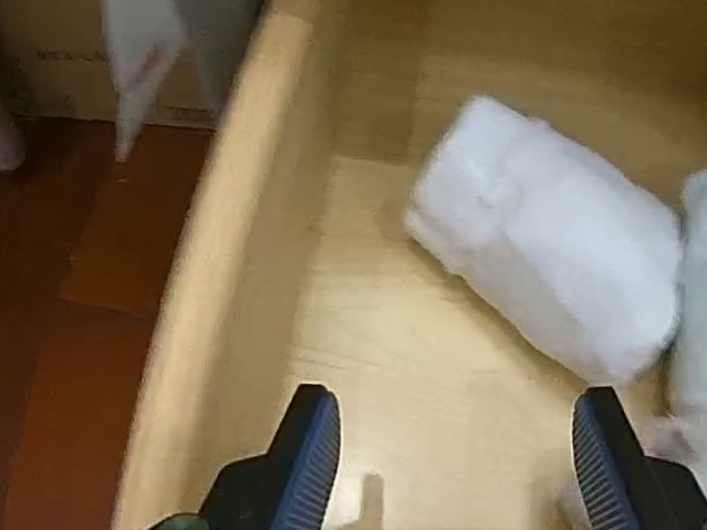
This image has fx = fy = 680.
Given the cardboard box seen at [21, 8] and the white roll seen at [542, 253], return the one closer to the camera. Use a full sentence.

Between the cardboard box seen at [21, 8] and the white roll seen at [542, 253], the lens is nearest to the white roll.

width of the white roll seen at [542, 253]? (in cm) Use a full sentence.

The physical width of the white roll seen at [542, 253] comes out to 5.9 cm.

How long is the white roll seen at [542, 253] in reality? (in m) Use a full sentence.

The actual length of the white roll seen at [542, 253] is close to 0.091 m.

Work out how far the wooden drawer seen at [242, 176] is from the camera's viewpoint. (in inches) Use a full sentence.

The z-distance from the camera to the wooden drawer seen at [242, 176] is 6.5 in.

